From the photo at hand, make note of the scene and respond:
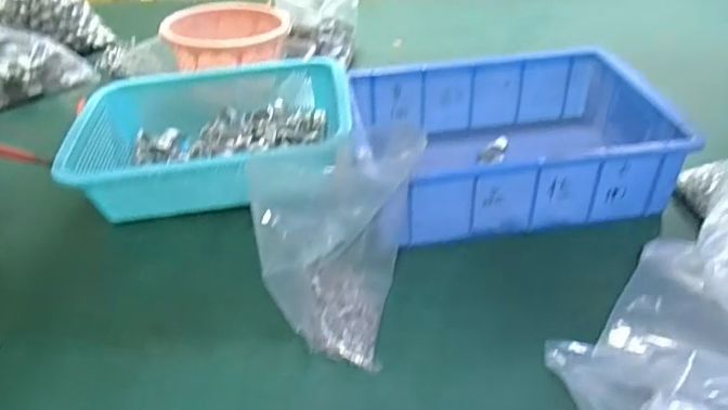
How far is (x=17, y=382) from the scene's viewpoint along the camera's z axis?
1.463 ft

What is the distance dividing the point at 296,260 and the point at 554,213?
24.8 cm

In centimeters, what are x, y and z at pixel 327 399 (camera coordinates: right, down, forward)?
(-2.5, 13.5, 42.4)

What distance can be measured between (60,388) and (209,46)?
0.412 metres

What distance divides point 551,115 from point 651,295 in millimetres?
280

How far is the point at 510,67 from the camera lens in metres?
0.654

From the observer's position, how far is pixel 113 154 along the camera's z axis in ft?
2.057

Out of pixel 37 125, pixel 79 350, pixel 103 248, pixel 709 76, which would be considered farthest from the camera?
pixel 709 76

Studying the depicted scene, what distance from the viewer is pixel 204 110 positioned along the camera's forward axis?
0.704 m

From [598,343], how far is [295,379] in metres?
0.223

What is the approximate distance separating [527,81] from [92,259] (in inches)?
18.83

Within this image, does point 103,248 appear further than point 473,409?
Yes

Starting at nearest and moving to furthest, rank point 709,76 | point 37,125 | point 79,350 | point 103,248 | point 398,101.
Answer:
point 79,350
point 103,248
point 398,101
point 37,125
point 709,76

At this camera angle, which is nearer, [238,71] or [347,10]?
[238,71]

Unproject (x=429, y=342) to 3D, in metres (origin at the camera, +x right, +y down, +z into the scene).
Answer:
(0.049, 0.103, 0.460)

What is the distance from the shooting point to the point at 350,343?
449mm

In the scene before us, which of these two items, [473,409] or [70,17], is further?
[70,17]

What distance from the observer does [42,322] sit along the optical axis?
19.43 inches

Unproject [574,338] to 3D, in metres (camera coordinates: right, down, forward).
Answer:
(0.158, 0.100, 0.456)

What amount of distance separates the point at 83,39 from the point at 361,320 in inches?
25.96

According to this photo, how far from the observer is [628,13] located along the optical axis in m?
1.021

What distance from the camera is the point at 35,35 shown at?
77.7 cm

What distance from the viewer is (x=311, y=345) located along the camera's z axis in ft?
1.475
